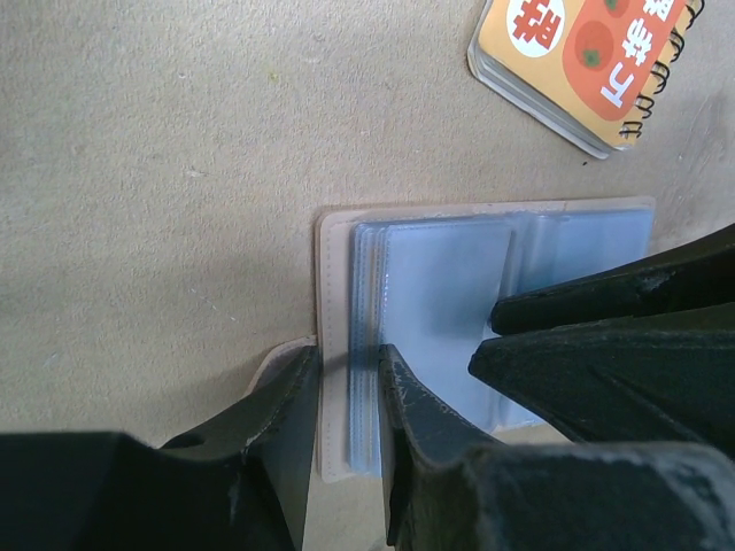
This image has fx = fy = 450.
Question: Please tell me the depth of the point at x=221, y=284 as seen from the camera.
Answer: 13.2 cm

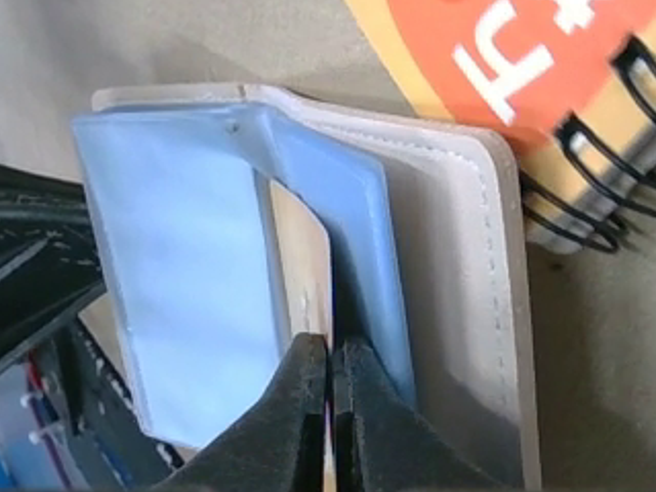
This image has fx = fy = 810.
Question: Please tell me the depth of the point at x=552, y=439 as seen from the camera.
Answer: 13.2 cm

